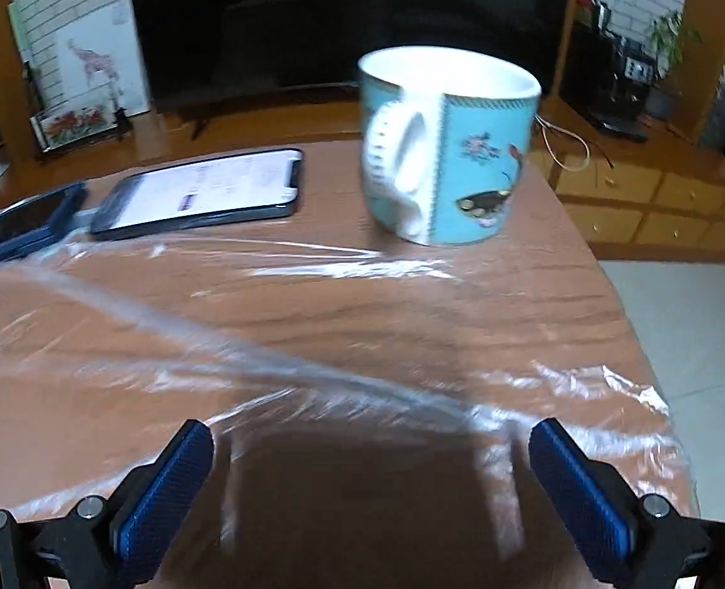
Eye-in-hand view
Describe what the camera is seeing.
A two-fingered gripper faces a brown wood-look tabletop covered in clear plastic, with a light blue mug and a phone with its screen on, and a dark screen and drawers in the background.
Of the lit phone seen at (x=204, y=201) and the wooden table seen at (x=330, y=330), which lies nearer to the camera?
the wooden table
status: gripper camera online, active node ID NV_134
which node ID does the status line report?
The reported node ID is NV_134.
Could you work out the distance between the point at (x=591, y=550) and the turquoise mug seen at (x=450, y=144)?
15 cm
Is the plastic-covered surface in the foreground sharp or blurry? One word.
Blurry
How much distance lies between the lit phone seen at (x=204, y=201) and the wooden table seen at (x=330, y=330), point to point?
12 cm
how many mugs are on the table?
Just one
